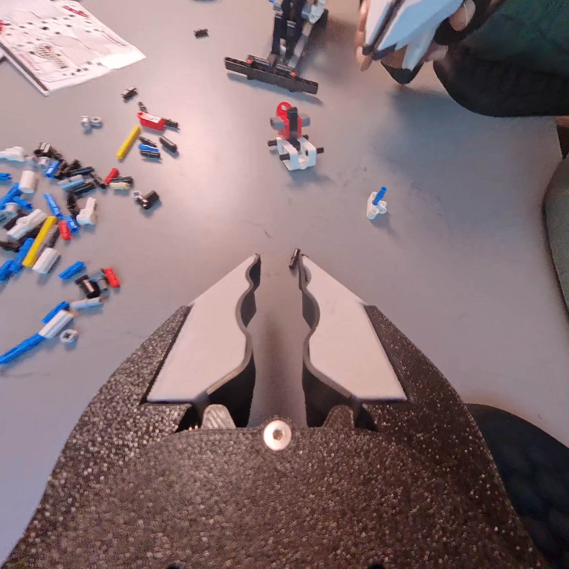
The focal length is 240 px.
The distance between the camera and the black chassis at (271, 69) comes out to 25.2 cm.
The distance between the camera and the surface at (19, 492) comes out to 11.9 cm.
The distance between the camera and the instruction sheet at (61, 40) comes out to 24.8 cm.
